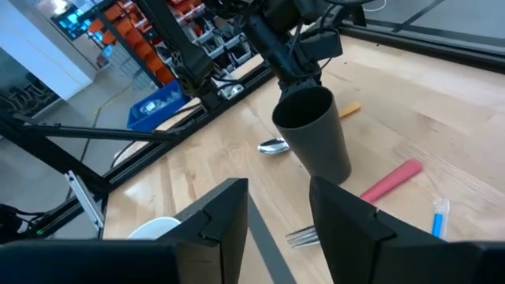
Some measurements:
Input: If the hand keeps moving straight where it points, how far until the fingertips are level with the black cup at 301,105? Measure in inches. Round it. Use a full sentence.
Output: Along where the gripper points, the separation between its tips and the black cup at 301,105 is 9 in.
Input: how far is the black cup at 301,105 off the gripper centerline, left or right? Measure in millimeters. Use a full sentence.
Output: Centering the tool tip on the black cup at 301,105 calls for a sideways translation of 52 mm right.
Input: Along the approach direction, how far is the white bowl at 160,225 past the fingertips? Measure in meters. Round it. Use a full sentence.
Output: Depth-wise, along the approach, the white bowl at 160,225 lies in front of the fingers by 0.22 m.
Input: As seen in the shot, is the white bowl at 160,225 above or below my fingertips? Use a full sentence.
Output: The white bowl at 160,225 appears below the fingertips in the shot.
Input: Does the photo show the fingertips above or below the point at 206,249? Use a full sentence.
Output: In the photo, the fingertips are above the point at 206,249.
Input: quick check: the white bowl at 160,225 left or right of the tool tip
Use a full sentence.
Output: Relative to the gripper, the white bowl at 160,225 is on the left.
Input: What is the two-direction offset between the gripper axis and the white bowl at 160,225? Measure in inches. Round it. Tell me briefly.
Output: Move 6 in left and 7 in down.
